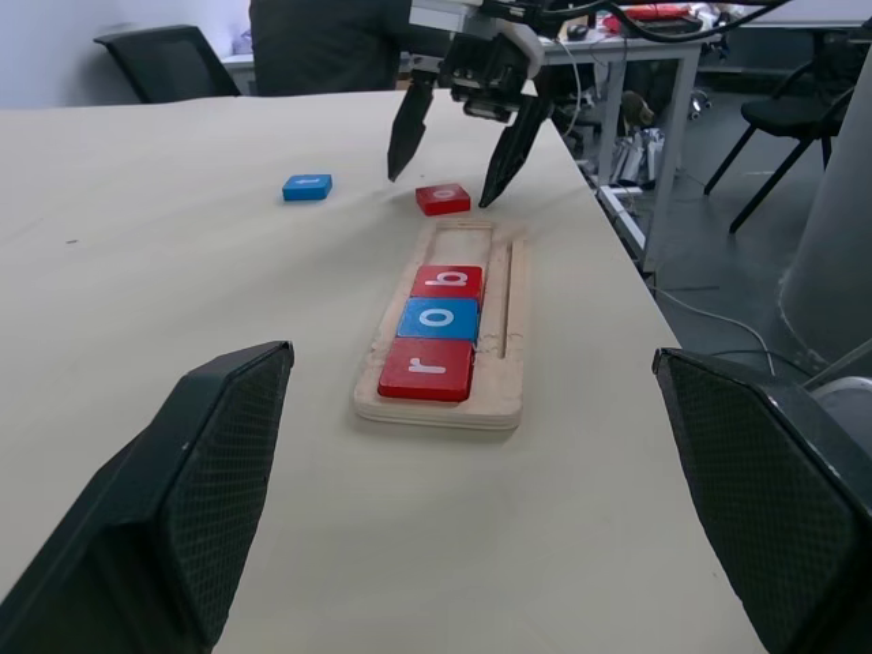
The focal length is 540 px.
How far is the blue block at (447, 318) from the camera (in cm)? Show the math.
True span ~ 3.1 cm
Endpoints: (402, 316), (477, 320)
Apparent span = sqrt((477 - 402)**2 + (320 - 316)**2) = 75 px
Depth = focal length * true span / apparent span = 540 * 3.1 / 75 = 22.3 cm
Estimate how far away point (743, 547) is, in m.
0.074
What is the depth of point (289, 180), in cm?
37.6
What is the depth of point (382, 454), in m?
0.173
